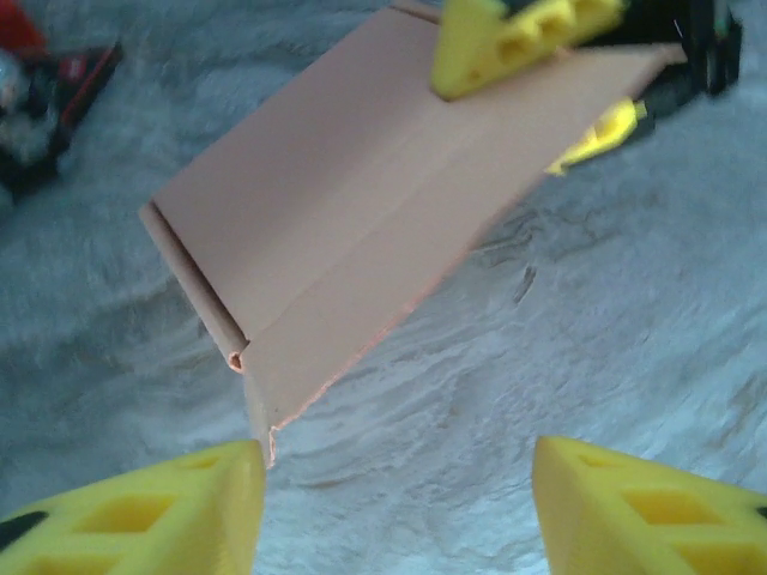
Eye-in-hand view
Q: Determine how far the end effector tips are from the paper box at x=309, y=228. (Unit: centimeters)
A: 9.2
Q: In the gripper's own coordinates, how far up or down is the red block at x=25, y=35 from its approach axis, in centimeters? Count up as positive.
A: 8.7
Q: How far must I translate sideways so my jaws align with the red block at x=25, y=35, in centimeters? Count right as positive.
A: -21.1
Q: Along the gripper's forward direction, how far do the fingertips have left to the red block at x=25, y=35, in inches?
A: 9.1
